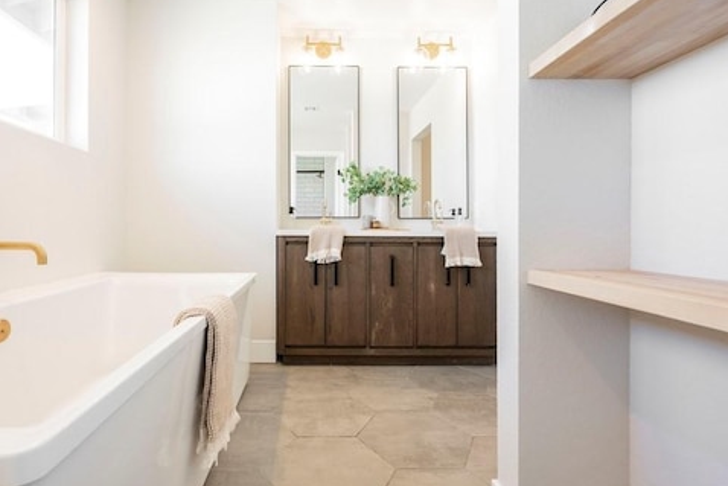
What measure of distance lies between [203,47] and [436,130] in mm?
1930

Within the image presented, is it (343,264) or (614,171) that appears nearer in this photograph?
(614,171)

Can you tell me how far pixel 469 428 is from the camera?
2028mm

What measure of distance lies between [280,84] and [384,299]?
6.17 ft

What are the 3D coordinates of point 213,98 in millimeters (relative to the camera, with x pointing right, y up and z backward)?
(-1073, 1029, -2813)

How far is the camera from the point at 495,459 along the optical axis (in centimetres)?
179

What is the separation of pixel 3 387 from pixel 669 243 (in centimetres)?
200

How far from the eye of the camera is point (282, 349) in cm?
281

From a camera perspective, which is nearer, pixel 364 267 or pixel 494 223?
pixel 364 267

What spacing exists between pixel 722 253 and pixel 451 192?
8.39ft

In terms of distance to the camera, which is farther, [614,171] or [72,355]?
[72,355]

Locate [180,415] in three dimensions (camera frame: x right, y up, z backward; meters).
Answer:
(-0.47, -0.44, -1.02)

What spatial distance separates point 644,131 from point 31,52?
107 inches

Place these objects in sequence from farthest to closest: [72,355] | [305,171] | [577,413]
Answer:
[305,171]
[72,355]
[577,413]

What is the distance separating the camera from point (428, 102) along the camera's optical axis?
3.54 meters

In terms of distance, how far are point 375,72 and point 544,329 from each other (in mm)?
2813

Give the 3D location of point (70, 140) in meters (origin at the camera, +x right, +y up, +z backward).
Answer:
(-1.72, 0.60, -2.23)

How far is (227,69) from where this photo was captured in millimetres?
2823

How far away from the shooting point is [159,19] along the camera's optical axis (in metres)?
2.74

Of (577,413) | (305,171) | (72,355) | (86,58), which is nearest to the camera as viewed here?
(577,413)

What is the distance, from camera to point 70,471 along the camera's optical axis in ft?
1.80

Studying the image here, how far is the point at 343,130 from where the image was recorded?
3411 millimetres

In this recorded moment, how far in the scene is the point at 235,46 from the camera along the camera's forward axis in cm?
282
